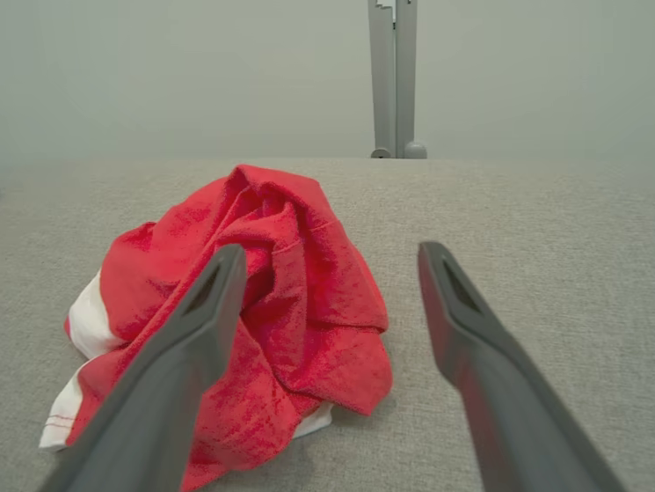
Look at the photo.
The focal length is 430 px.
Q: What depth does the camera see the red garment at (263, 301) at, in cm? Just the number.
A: 19.1
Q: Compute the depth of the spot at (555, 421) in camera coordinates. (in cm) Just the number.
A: 6.6
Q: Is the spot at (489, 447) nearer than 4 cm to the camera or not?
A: No.
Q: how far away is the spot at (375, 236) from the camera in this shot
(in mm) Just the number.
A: 336
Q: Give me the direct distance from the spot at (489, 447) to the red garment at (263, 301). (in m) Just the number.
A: 0.132
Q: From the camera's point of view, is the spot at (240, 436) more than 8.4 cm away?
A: Yes.
